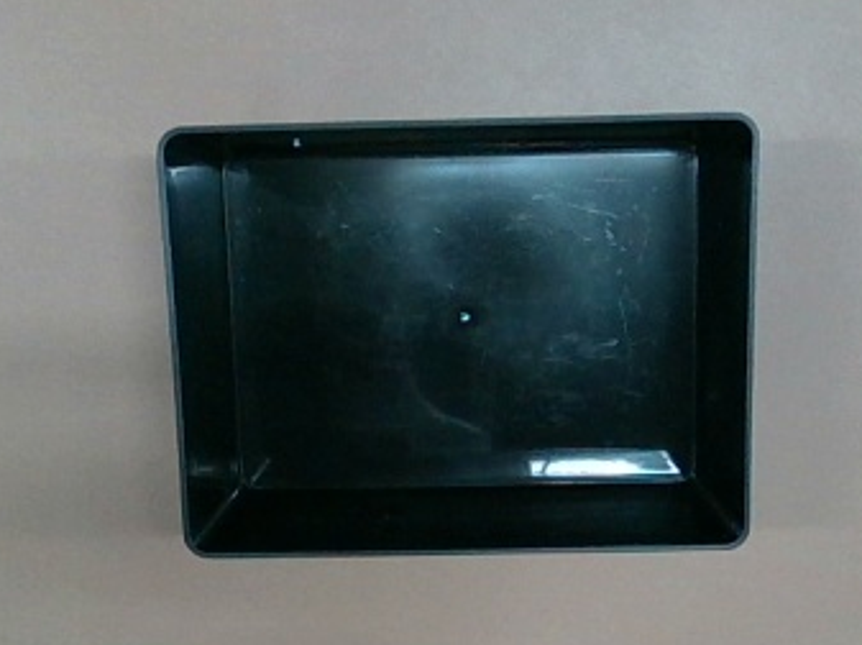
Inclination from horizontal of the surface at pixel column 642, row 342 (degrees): 0
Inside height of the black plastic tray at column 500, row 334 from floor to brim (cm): 8
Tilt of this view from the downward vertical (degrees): 8
